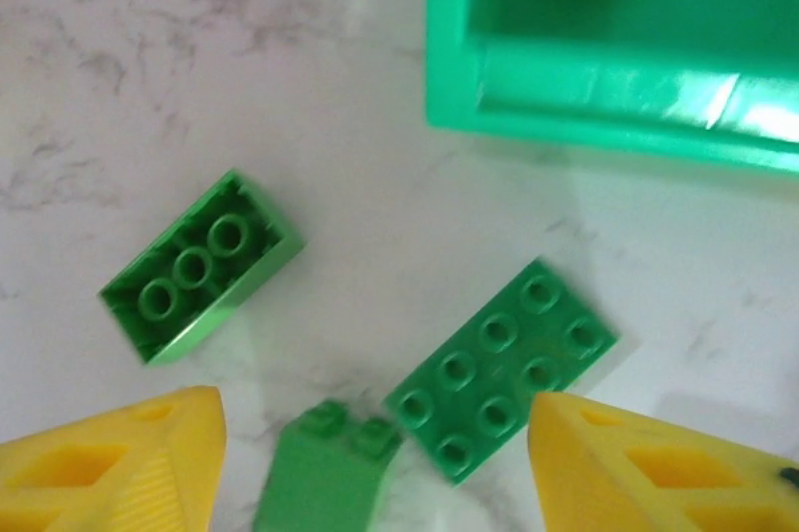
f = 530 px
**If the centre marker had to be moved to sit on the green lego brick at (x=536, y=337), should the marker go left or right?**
right

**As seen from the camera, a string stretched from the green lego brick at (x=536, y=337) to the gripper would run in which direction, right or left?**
left

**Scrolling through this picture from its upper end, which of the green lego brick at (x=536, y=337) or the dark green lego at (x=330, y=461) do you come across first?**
the green lego brick

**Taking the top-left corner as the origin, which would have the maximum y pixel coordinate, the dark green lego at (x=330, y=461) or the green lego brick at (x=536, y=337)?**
the dark green lego

